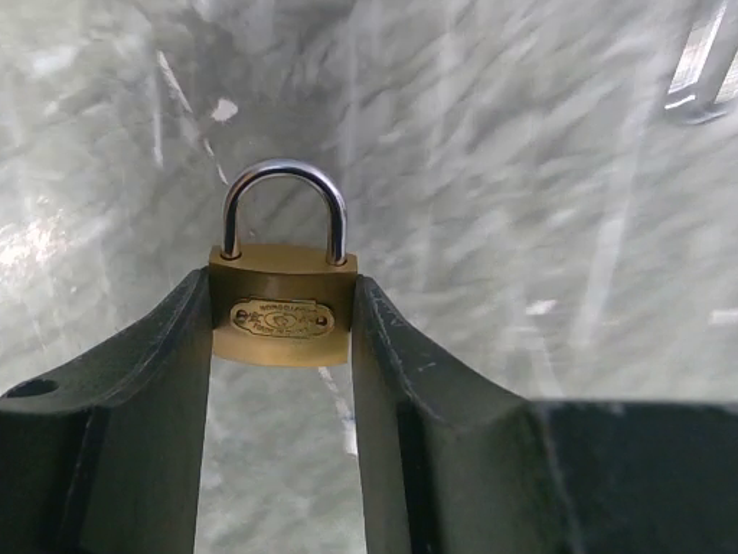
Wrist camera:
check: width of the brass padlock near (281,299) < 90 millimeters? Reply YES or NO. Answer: YES
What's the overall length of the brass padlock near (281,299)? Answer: around 54 millimeters
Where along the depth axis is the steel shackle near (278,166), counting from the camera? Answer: around 136 millimeters
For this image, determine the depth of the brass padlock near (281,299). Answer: around 140 millimeters
